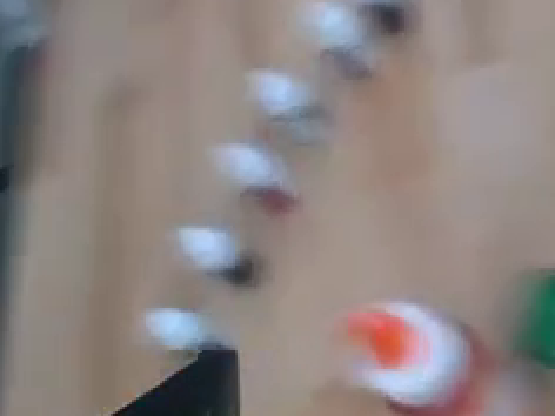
What's the depth of pixel (273,391) in this frame? No need to be exact. -> I'd estimate 34 centimetres.
Along the viewing direction, how far away is pixel (116,116)? No need to be exact. -> Somewhere near 49 centimetres.
How far away does pixel (29,45) sit from the point where this was shot? No need to be exact. -> It's 59 centimetres away.
How far back is pixel (3,250) relative to pixel (273,224), as seen by the camera? No need to be exact. -> By about 11 centimetres.
